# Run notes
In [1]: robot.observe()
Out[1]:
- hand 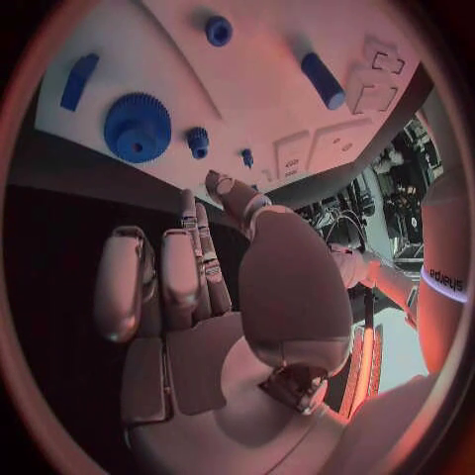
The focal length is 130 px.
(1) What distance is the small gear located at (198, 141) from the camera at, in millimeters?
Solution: 113
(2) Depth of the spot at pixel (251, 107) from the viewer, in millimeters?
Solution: 104
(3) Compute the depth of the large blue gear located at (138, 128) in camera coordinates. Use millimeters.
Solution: 71
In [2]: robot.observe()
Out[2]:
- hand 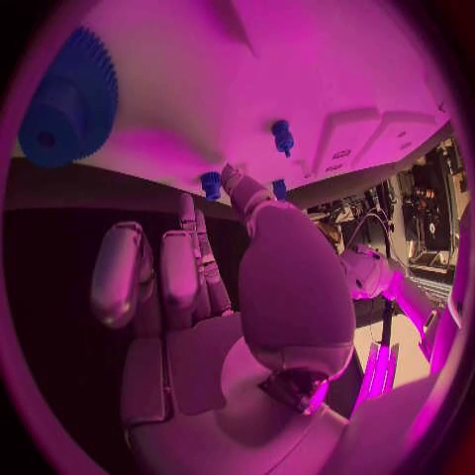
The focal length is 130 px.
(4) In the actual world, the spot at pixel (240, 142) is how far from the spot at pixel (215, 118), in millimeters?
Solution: 32
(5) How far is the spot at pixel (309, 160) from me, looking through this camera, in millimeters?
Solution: 138
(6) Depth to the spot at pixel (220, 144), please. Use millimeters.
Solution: 93
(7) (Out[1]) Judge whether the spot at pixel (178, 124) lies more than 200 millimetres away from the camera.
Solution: no
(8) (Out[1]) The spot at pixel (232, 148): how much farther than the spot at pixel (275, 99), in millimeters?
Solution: 59
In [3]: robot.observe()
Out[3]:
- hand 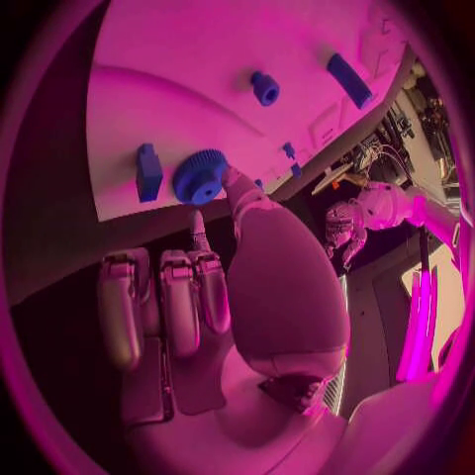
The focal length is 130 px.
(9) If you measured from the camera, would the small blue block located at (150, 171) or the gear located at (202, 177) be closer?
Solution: small blue block
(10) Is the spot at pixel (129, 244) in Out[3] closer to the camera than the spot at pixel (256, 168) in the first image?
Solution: yes
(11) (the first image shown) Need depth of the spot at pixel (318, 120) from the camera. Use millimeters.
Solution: 127
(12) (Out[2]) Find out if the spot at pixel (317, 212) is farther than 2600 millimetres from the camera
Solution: no
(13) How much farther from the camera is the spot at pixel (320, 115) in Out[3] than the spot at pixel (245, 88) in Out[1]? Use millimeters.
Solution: 46
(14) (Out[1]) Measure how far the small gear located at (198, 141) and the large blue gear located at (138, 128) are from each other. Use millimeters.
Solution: 57
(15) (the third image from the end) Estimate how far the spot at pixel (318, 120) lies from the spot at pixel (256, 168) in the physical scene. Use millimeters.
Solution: 117
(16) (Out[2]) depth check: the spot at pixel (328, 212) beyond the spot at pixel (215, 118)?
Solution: yes
